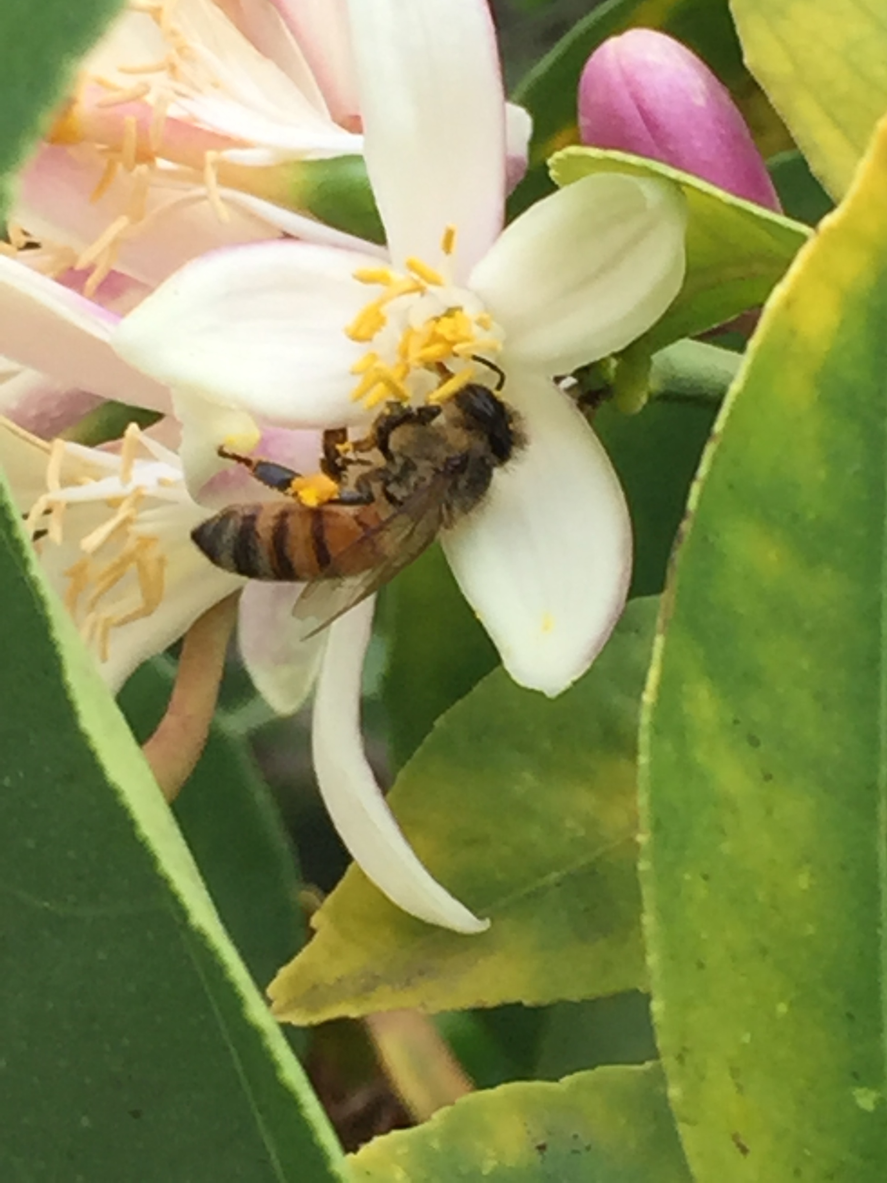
The estimated distance from the curved petal located at (362,787) to the green leaf located at (500,856) is 0.7 cm.
From where the picture was taken, the green leaf located at (500,856) is about 9.5 cm away.
The object referred to as the honeybee is roughly 1.3 cm long.
